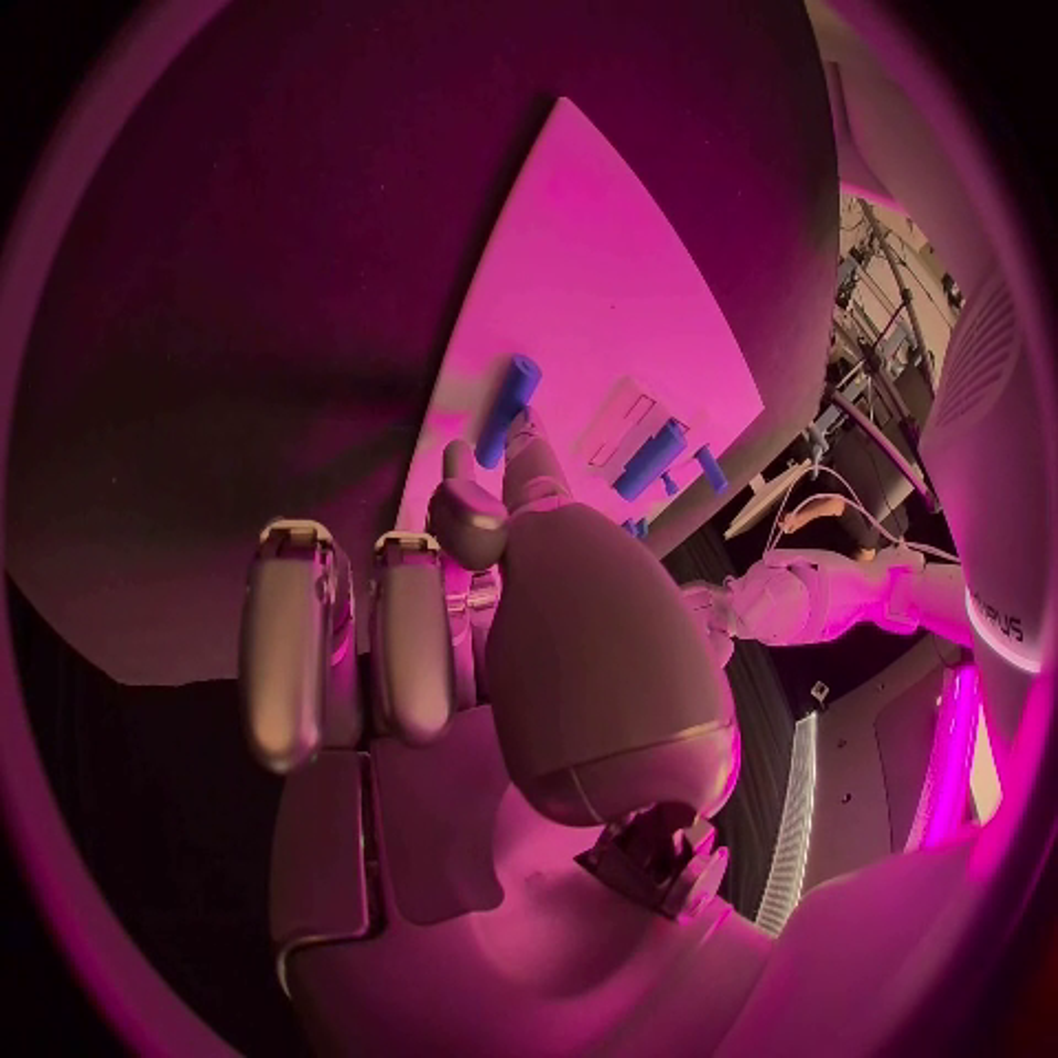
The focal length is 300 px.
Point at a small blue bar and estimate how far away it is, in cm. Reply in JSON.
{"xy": [655, 452], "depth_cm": 19.2}
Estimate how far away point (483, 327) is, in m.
0.107
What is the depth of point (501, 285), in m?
0.097
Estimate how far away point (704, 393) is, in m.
0.206
